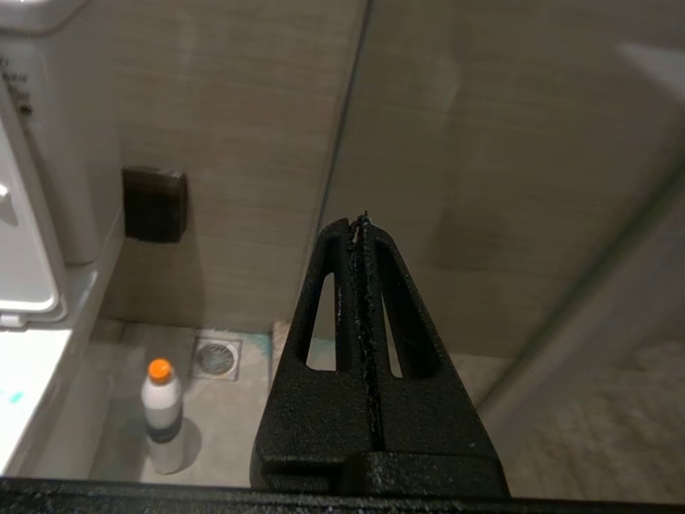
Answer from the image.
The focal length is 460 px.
Q: Is the distance from the camera to the spot at pixel (454, 244) greater than the distance to the cleaner at pixel (163, 417)?
A: yes
Q: From where the camera is, is the spot at pixel (406, 180) the more distant one compared to the spot at pixel (125, 328)?
A: no
Q: Guess how far the spot at pixel (215, 266) is from the lens. No need to be exact.
A: It's about 86 cm away.
